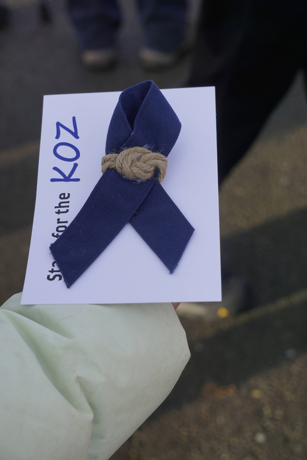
[request] how far away is the white card at 128,247 from the camera in this shot
Give it in millimetres.
[reply] 250mm.
[request] Is the gap between the camera and the twine knot at 136,163 smaller than 400mm?
[reply] Yes.
[request] depth from camera for the blue fabric ribbon
Give it in millimetres.
[reply] 252mm.
[request] depth of pixel 204,284
Give it in millimetres.
[reply] 242mm.
[request] distance camera pixel 193,208
Give it in millimetres.
[reply] 256mm.
[request] Does pixel 77,267 sit beyond the 100mm mark from the camera?
[reply] Yes.
